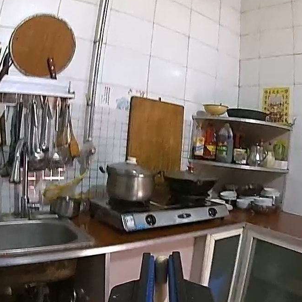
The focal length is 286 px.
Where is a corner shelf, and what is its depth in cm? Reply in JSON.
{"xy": [245, 167], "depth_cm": 186.7}
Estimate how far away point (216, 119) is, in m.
1.921
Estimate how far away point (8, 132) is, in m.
1.226
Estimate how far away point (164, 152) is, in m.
1.868
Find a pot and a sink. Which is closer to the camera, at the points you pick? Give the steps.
Pot: pixel (131, 179), depth: about 131.7 cm
Sink: pixel (22, 237), depth: about 105.6 cm
Depths: 105.6 < 131.7
Closer: sink
